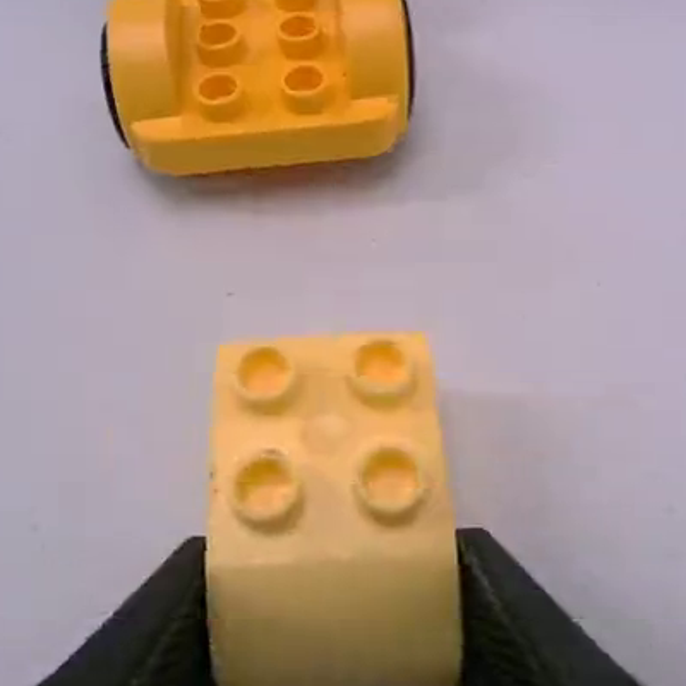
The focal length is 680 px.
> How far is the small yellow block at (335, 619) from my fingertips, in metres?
0.015 m
